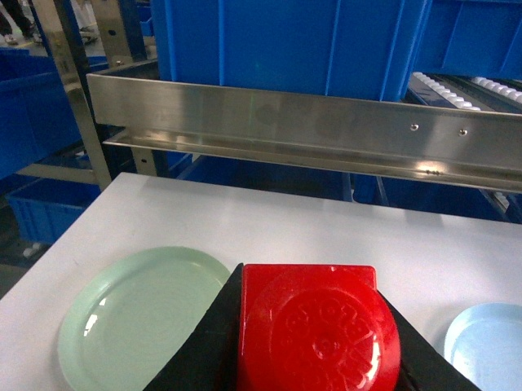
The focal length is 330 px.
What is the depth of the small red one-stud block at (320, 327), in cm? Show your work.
Physical span: about 3.2 cm
Edge pixels: (240, 327), (396, 327)
Span in pixels = 396 - 240 = 156 px
Depth = focal length * physical span / span in pixels = 330 * 3.2 / 156 = 6.8 cm
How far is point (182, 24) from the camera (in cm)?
39.4
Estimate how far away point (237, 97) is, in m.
0.417
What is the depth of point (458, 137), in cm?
40.0
